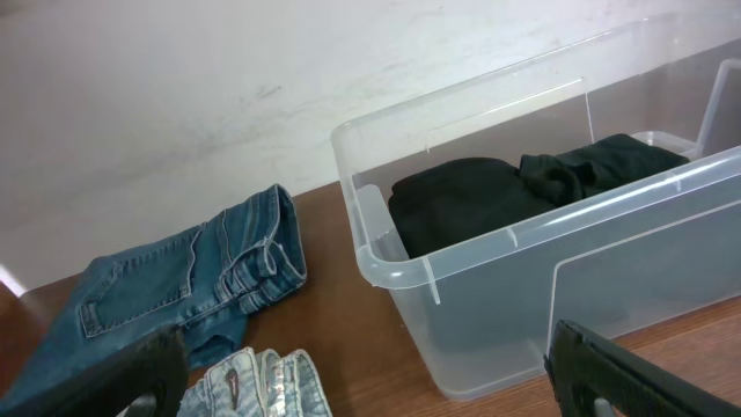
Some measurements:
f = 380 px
Please say which is closer to the gripper's fingertips: the container located at [623, 260] or the black garment located at [471, 196]. -> the container
Using the denim located at [191, 282] as the anchor, say whether the container located at [623, 260] is right or left of it in the image. -> right
Image-space vertical direction needed to move the denim located at [191, 282] onto the black garment located at [471, 196]: up or down? -> up
to bring the denim located at [191, 282] to the container located at [623, 260], closer to camera or farther from camera? -> closer
